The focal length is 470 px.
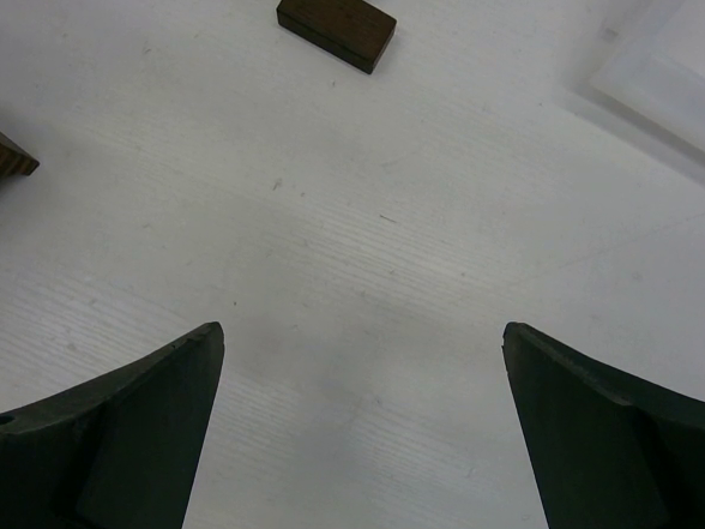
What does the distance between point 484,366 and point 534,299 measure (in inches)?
1.85

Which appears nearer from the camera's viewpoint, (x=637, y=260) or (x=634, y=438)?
(x=634, y=438)

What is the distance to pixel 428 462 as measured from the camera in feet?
0.813

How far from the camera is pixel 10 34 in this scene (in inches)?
9.78

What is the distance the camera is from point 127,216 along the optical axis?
0.818 ft

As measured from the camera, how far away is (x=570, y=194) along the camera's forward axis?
26.7 cm

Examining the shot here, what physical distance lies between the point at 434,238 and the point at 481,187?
0.040m

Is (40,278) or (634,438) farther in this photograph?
(40,278)

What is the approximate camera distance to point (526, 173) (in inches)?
10.47

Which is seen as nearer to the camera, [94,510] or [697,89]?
[94,510]

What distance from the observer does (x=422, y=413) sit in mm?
250

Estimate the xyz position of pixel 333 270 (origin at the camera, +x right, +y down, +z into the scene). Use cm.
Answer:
(-1.0, 0.3, 25.4)

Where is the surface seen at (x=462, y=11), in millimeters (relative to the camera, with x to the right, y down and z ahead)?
(64, -148, 271)

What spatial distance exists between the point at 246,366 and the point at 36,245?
12.3 cm

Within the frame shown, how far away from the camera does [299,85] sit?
26.1 cm

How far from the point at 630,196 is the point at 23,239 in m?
0.333

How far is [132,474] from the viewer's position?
0.092 meters

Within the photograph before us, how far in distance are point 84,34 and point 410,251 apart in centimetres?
20.9

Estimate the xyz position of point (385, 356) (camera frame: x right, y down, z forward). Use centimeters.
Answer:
(1.8, 4.9, 25.2)

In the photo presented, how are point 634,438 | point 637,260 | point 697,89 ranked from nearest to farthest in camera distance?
point 634,438, point 697,89, point 637,260

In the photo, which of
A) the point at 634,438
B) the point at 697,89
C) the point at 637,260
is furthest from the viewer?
the point at 637,260

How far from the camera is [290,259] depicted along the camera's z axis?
9.97 inches
